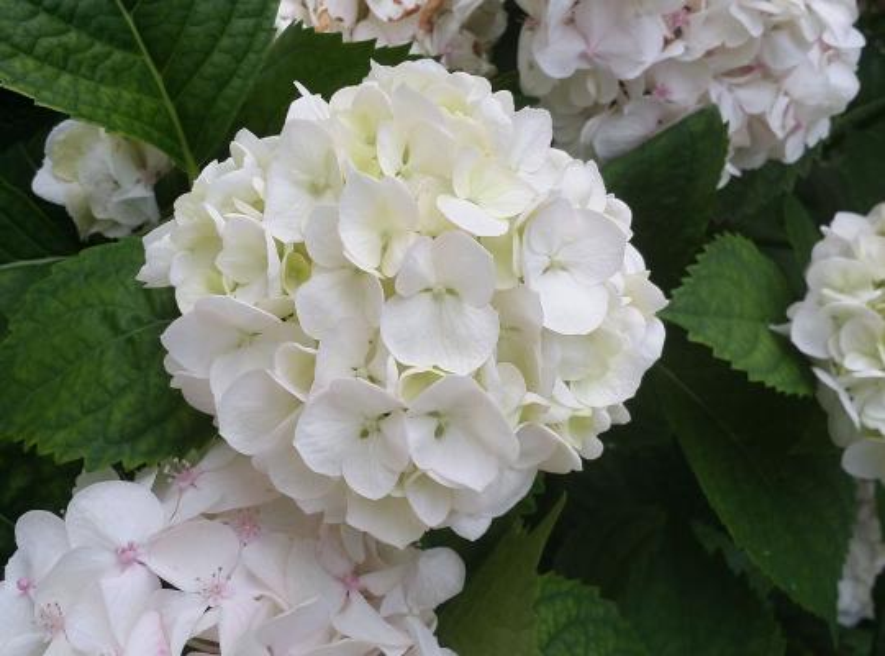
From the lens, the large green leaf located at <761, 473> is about 599 millimeters away.
